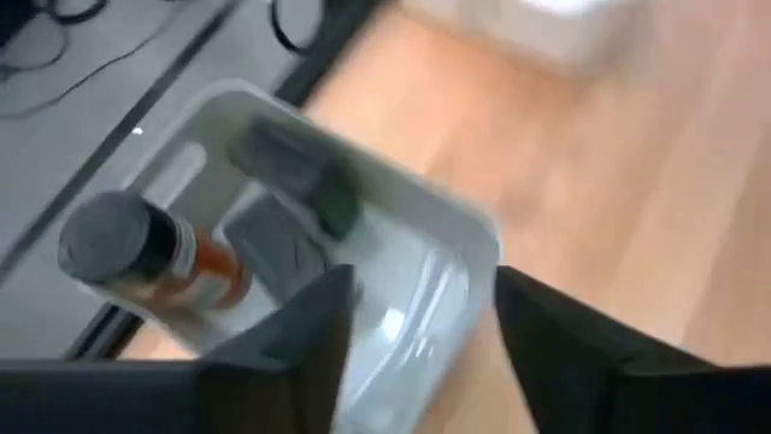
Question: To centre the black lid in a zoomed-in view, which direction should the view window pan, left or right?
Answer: left

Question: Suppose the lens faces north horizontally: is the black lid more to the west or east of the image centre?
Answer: west

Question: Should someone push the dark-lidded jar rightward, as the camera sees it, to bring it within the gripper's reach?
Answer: yes

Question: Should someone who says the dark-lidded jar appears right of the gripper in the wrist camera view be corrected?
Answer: yes

